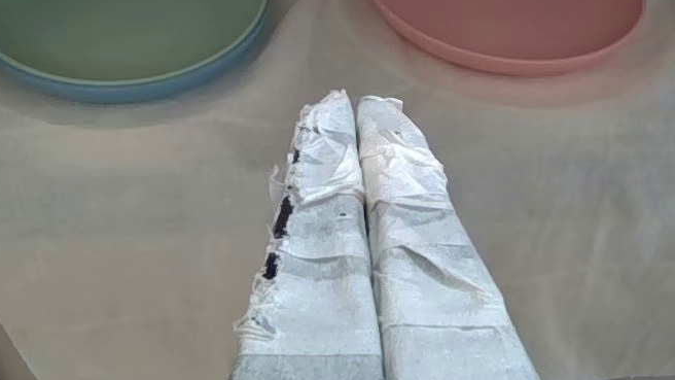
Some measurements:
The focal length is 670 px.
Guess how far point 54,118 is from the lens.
37.5 centimetres
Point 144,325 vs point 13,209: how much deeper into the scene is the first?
7.6 centimetres
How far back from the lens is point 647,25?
46.3 centimetres
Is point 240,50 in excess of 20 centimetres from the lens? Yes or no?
Yes
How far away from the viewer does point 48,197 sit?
38.0 centimetres
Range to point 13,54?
38.9 centimetres
